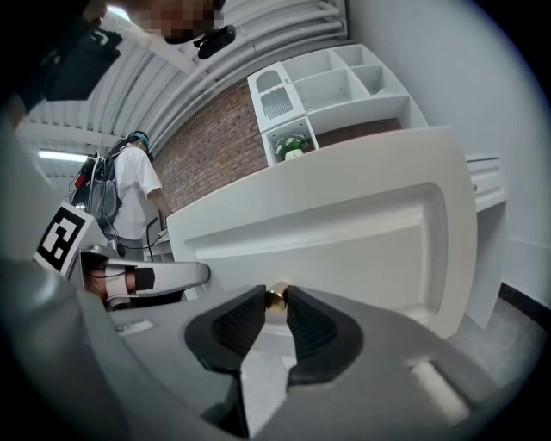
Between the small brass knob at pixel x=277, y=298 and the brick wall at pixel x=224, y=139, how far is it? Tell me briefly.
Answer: Close to 157.2 cm.
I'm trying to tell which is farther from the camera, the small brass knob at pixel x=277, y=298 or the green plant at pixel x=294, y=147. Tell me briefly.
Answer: The farther one is the green plant.
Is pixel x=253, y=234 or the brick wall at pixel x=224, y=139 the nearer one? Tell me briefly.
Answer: Pixel x=253, y=234, by the look of it.
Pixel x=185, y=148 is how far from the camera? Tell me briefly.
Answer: Pixel x=185, y=148 sits about 145.8 cm away.
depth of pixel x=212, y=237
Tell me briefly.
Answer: Looks like 13.0 cm.
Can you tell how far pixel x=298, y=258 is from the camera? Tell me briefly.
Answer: I'd say 10.7 cm.
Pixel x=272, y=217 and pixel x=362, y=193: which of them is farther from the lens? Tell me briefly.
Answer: Pixel x=272, y=217 is the farther one.
